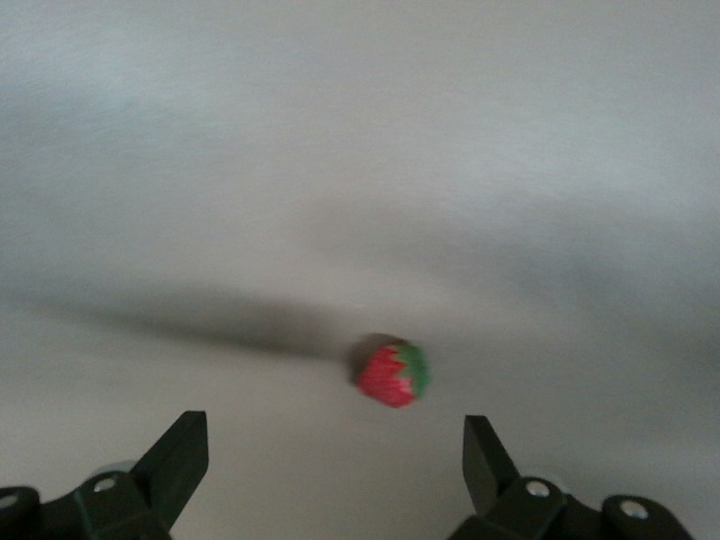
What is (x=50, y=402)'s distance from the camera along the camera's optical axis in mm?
222

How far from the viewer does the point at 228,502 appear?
24.4 cm

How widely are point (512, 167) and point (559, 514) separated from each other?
160 mm

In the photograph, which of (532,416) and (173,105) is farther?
(532,416)

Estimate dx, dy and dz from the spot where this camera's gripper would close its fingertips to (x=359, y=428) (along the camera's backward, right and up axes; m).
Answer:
(-0.075, 0.008, -0.022)

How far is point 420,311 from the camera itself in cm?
22.6

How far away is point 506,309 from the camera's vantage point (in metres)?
0.23

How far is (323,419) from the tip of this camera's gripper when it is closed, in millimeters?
75

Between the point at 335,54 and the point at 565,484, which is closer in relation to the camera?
the point at 335,54

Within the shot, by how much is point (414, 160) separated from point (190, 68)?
4.27 inches

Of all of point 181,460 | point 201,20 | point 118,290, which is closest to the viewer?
point 181,460

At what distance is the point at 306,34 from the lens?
0.627ft

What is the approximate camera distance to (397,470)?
0.25m

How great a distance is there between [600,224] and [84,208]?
0.25 metres

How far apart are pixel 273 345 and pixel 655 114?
0.22m

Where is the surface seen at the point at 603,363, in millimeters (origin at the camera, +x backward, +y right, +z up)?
(-242, 134, -50)

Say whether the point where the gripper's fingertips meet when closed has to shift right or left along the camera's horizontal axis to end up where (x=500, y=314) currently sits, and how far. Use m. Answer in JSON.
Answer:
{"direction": "right", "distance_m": 0.082}

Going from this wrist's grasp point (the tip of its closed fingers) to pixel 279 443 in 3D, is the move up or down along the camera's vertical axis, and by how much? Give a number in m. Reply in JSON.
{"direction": "down", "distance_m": 0.030}

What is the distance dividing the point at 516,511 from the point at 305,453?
6.52 inches

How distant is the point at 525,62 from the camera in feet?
0.66

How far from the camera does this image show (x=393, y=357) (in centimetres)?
21.6

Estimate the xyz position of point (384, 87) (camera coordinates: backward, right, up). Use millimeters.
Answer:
(-199, 9, 86)

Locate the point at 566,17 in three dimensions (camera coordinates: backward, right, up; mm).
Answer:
(-198, 93, 118)

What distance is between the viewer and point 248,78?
0.19 m

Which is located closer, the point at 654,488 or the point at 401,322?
the point at 401,322

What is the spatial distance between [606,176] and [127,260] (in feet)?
0.79

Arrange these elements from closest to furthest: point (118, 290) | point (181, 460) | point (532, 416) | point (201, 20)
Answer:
point (181, 460) → point (201, 20) → point (118, 290) → point (532, 416)
